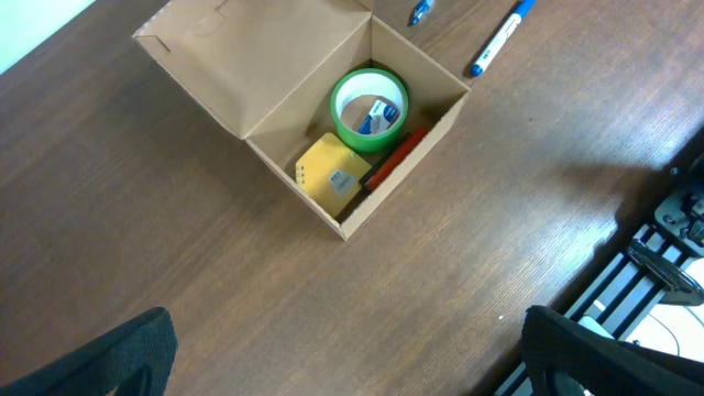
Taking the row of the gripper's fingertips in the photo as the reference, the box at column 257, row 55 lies above it.
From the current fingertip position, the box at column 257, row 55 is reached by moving 99 millimetres left, 43 millimetres up and 330 millimetres forward.
